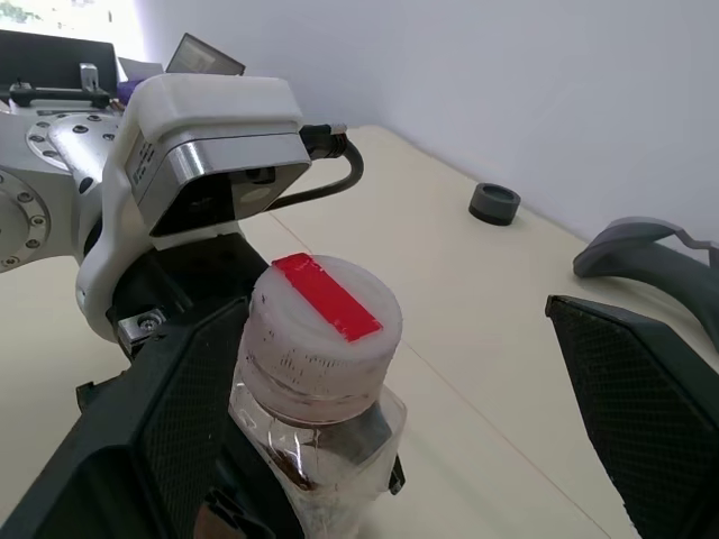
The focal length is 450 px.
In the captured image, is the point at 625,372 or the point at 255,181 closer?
the point at 625,372

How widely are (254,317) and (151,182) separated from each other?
0.044 m

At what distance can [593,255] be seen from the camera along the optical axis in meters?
0.485

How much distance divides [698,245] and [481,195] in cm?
24.4

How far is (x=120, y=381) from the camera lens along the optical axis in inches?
2.58

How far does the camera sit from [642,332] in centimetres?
7.4

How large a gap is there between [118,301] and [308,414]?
0.086 meters

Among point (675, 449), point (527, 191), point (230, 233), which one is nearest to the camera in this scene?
point (675, 449)

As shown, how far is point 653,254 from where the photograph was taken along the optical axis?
0.486 meters

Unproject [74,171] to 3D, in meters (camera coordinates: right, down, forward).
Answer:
(-0.108, -0.038, 0.170)

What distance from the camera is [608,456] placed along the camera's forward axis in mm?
79

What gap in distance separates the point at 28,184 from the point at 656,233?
1.674 feet

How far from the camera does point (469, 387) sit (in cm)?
33.4

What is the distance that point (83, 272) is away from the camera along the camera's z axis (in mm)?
153

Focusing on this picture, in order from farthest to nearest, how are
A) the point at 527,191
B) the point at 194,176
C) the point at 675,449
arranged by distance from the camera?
the point at 527,191
the point at 194,176
the point at 675,449

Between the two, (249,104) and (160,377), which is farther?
(249,104)

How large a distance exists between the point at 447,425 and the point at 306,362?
231mm

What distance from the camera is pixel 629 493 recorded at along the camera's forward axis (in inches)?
2.88

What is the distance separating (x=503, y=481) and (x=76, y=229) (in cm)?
26.9

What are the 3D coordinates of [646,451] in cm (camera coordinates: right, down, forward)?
(4.6, 2.9, 6.9)

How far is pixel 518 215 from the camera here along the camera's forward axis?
64.1 centimetres

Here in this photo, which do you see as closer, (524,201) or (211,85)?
(211,85)

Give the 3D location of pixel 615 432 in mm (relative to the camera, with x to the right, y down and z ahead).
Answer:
(45, 29, 77)
